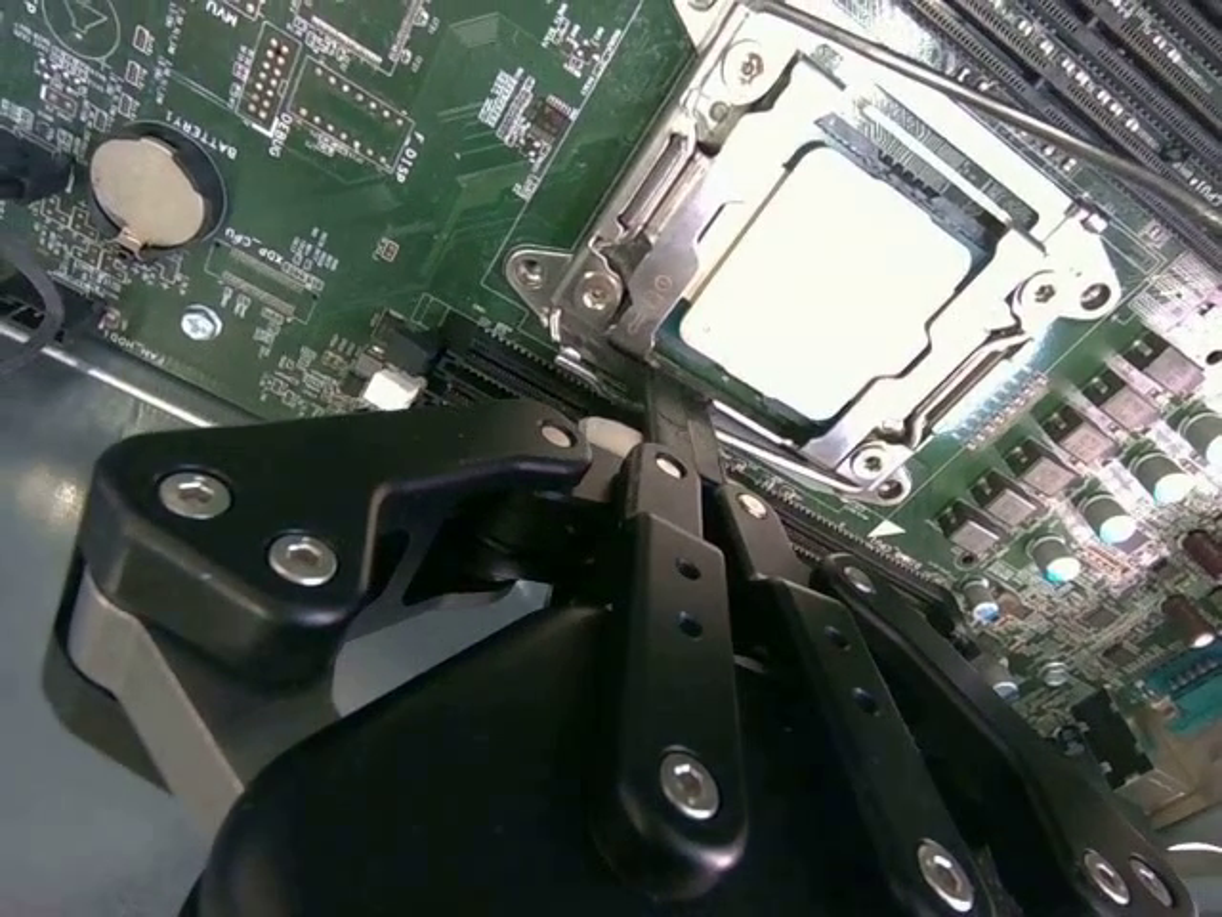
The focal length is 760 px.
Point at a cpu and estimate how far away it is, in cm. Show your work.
Location: (837, 276)
Opposite edges: (759, 389), (902, 198)
Size in pixels = √((902 - 759)² + (389 - 198)²) = 239 px
Real size ≈ 4.3 cm
Depth = focal length · real size / size in pixels = 760 · 4.3 / 239 = 13.7 cm
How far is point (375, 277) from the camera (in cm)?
15.1
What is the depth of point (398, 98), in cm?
13.2
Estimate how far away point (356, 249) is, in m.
0.147
